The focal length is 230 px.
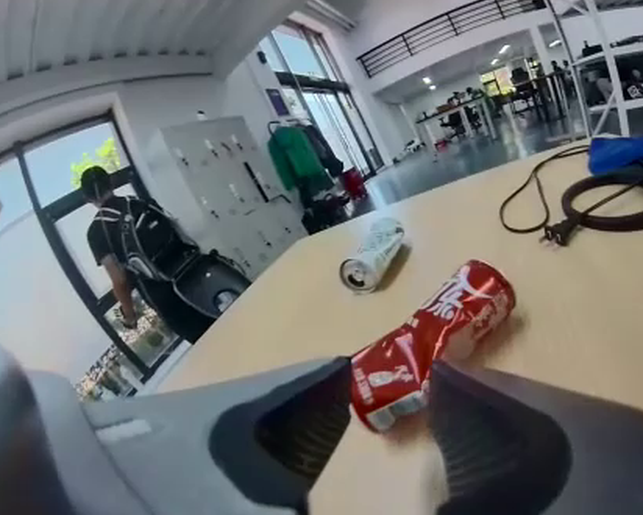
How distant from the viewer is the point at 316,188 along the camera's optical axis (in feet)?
9.50

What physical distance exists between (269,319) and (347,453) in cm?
30.6

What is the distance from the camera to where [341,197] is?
311.5 cm

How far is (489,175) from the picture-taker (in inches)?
15.45

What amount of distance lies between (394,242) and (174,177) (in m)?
1.83

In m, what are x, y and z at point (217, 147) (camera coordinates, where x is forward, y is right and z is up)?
(1.804, -0.857, 0.847)

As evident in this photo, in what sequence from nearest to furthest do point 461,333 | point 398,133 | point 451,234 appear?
point 461,333
point 451,234
point 398,133

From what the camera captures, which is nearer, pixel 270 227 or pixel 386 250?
pixel 386 250

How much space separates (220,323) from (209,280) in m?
0.76

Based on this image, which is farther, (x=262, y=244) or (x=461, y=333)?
(x=262, y=244)

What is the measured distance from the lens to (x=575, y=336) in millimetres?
94

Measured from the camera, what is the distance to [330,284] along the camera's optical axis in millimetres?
403

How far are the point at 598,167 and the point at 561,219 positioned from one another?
0.16 meters

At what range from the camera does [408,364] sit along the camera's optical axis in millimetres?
128

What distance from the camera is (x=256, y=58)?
2.77 meters

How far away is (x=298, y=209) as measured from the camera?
9.535 feet

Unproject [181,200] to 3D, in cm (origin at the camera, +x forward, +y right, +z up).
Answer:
(171.3, -104.9, 40.0)

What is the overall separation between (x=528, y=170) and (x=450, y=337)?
0.40 metres

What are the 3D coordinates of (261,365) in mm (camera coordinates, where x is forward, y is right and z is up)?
(314, -85, -144)

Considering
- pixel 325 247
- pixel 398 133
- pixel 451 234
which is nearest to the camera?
pixel 451 234

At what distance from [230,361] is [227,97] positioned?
2.97 metres

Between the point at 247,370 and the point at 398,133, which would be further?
the point at 398,133

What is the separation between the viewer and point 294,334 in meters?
0.33
